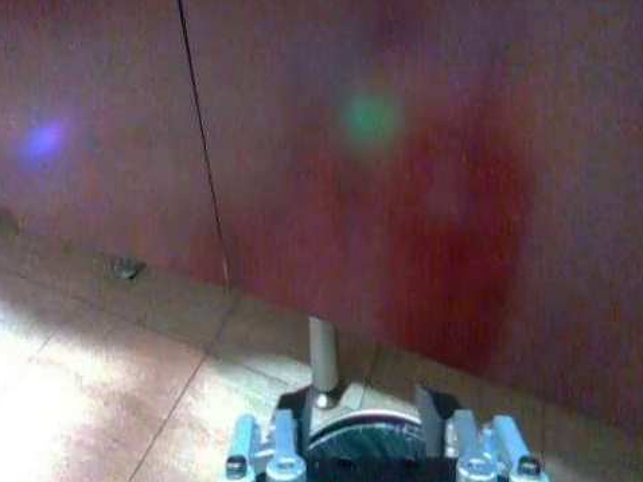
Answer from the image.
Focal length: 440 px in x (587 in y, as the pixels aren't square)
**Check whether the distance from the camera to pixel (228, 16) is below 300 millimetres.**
No

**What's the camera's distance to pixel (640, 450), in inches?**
Roughly 26.2 inches

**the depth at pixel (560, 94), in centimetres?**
Roughly 36.9 centimetres

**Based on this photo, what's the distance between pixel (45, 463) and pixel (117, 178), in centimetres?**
Roughly 39.5 centimetres

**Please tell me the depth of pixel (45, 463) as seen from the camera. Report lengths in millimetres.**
Roughly 733 millimetres

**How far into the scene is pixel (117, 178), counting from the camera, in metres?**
Roughly 0.634 metres

